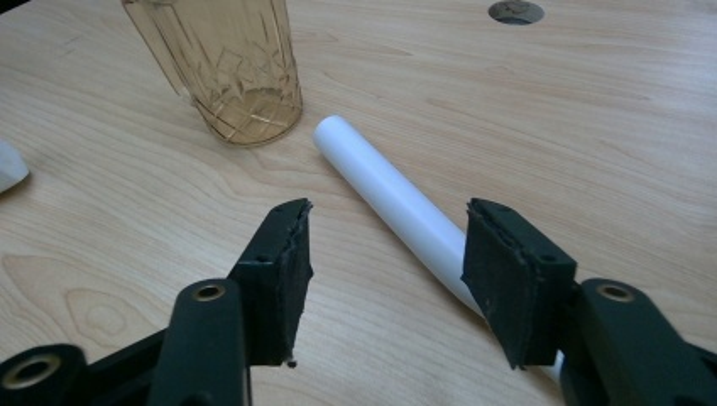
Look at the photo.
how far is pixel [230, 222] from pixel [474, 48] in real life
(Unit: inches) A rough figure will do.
10
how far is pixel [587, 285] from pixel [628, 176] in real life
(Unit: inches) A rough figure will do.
7
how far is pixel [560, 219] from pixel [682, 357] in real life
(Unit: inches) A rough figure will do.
6
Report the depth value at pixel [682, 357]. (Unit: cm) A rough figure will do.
5
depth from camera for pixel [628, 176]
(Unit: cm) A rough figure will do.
21
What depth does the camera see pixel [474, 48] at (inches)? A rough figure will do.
12
